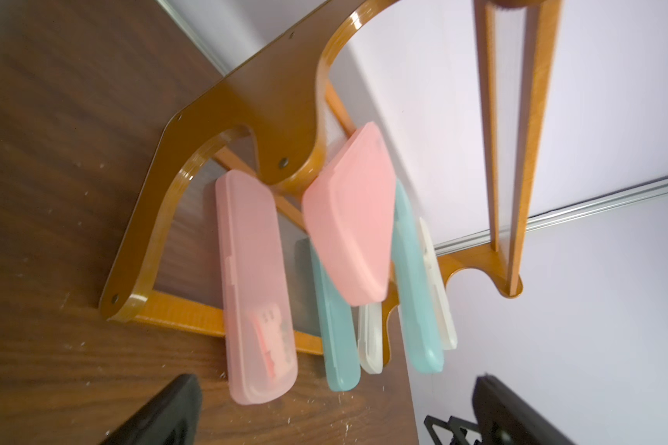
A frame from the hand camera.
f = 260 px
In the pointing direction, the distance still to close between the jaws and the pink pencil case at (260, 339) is 11.5 cm.
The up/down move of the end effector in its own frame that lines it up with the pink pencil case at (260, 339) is 10.7 cm down.
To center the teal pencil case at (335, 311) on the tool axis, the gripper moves 1.4 cm left and 18.7 cm down.
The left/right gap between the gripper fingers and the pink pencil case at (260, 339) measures 7.9 cm left.
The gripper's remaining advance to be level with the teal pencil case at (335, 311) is 23.6 cm.
